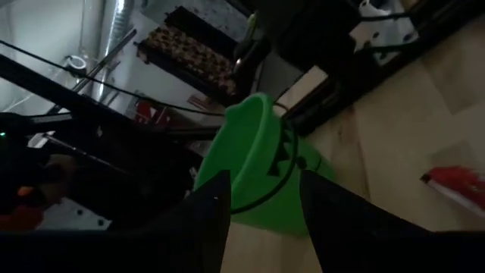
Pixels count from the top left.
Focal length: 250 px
Q1. How far forward of the tool tip is the green bucket at pixel (258, 149), along the tool axis?
A. 251 millimetres
B. 540 millimetres
C. 116 millimetres
A1. C

